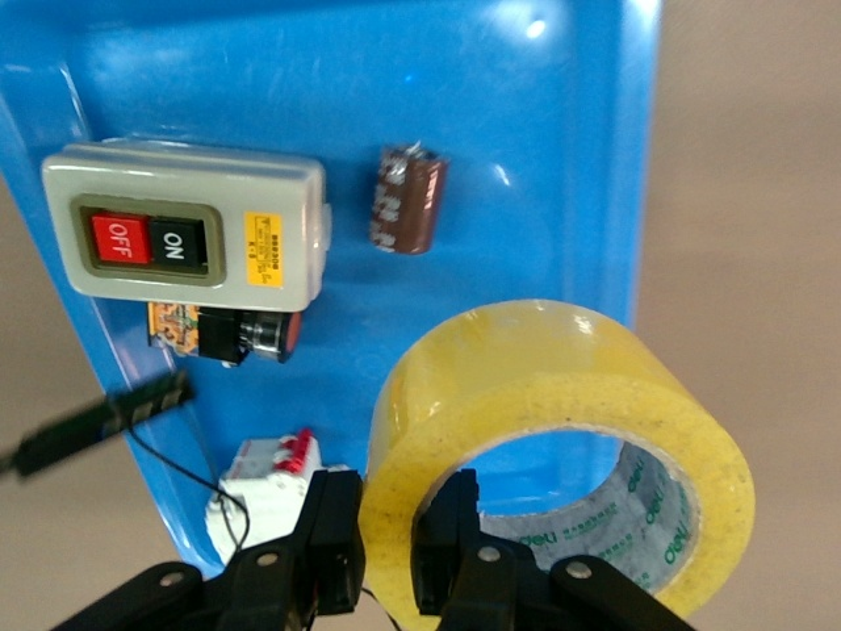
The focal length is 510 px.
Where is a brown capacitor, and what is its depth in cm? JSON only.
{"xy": [405, 200], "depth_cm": 21.6}
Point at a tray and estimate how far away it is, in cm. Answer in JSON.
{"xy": [264, 79], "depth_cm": 21.7}
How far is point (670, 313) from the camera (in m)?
0.273
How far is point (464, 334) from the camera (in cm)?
13.3
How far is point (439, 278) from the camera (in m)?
0.260
